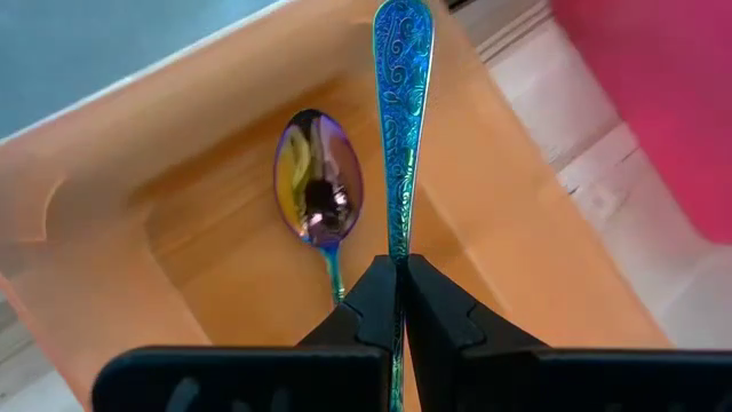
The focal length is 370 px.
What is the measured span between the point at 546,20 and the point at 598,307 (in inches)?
5.86

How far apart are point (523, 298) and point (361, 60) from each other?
13.2 centimetres

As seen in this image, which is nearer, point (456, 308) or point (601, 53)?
point (456, 308)

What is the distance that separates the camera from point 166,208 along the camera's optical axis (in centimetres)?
14.4

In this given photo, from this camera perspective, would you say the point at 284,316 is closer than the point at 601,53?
Yes

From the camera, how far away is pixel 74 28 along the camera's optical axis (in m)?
0.149

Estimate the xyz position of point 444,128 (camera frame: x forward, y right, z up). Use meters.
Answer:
(0.173, 0.036, 0.038)

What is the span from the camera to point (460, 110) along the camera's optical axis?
6.94 inches

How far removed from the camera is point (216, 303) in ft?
0.478

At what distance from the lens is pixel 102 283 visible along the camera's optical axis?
0.138 metres

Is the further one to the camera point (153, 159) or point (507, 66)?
point (507, 66)

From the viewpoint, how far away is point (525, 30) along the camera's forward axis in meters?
0.190

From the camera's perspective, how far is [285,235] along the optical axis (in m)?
0.154

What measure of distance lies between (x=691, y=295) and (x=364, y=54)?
0.205 meters

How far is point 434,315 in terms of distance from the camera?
7.0cm

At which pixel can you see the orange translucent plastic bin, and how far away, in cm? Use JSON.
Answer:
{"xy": [103, 229], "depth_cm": 14.0}

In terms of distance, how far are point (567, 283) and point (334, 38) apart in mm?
158

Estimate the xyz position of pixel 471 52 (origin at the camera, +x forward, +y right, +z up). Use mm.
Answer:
(181, 51, 77)
